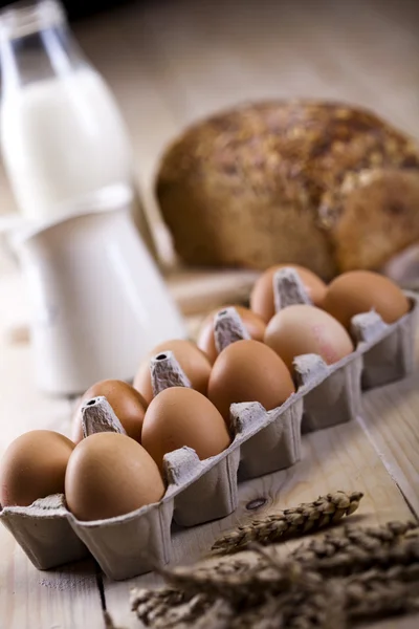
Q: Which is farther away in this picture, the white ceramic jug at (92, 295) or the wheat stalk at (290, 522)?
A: The white ceramic jug.
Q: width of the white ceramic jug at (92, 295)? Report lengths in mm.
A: 116 mm.
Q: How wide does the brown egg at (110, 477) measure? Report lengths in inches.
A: 1.7 in.
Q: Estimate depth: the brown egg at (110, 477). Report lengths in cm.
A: 68.4 cm.
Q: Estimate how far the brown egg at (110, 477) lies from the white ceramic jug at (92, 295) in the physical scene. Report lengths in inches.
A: 10.8 in.
